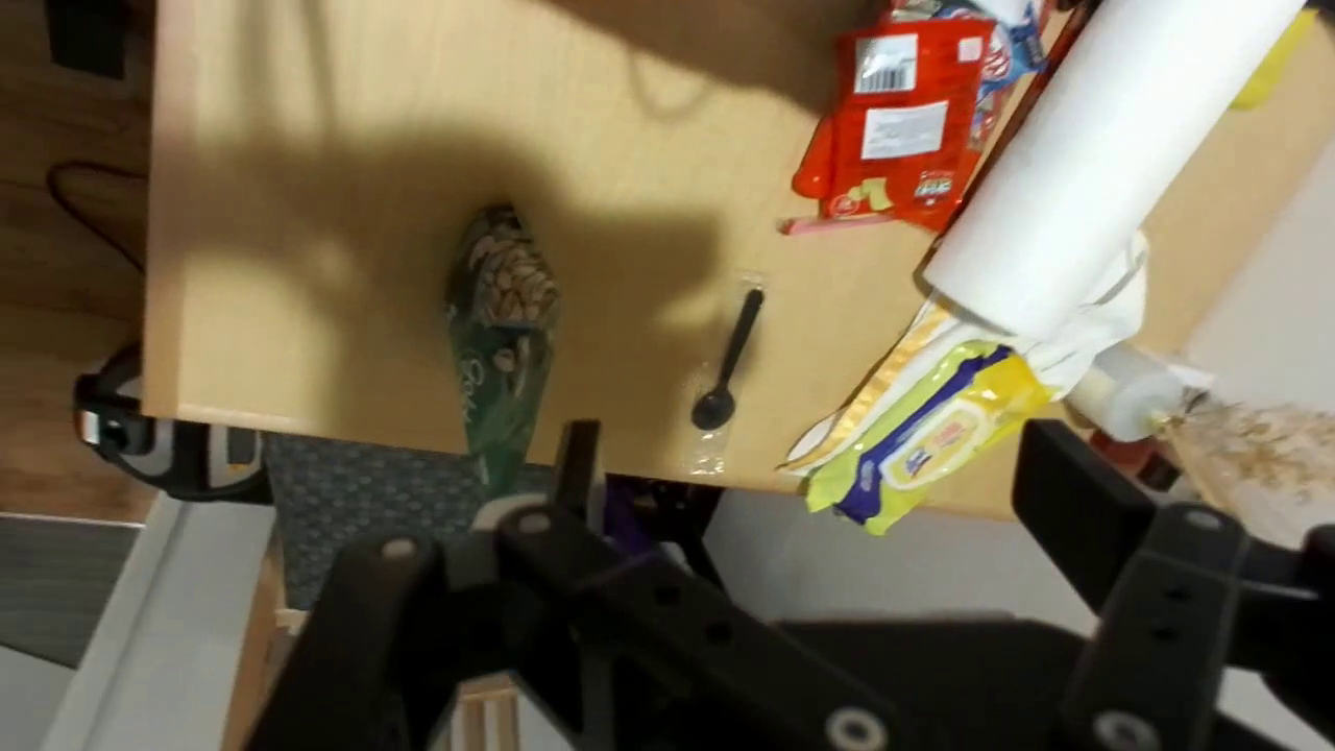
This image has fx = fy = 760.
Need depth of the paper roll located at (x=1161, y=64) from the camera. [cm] 50.1 cm.
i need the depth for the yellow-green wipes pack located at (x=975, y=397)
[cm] 68.2 cm.
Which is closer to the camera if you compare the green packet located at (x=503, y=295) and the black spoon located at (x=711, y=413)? The green packet.
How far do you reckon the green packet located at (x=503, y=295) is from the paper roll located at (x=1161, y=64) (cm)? 45.0 cm.
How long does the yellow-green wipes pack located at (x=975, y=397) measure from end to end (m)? 0.210 m.
